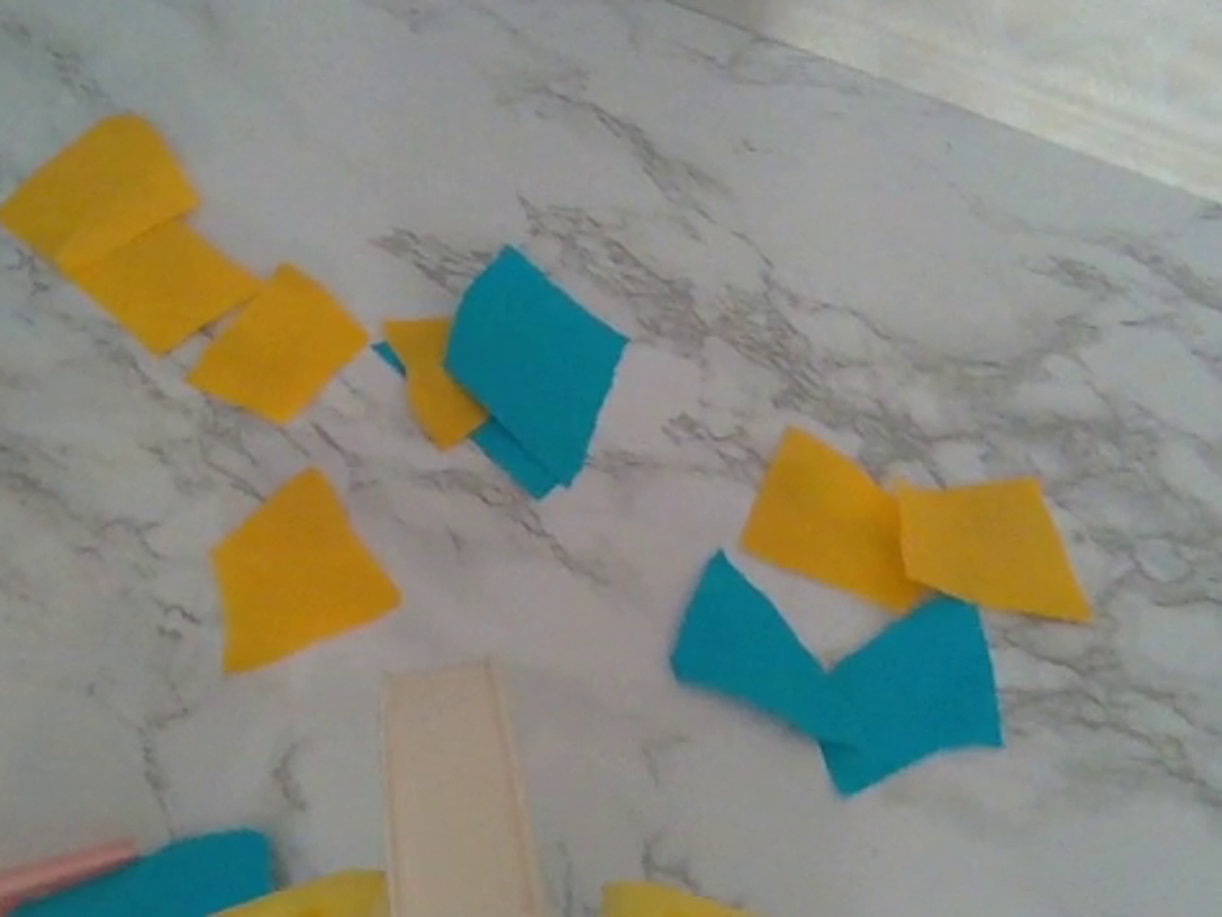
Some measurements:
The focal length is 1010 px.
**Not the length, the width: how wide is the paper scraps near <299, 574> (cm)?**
4.5

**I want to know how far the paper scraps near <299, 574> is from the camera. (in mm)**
292

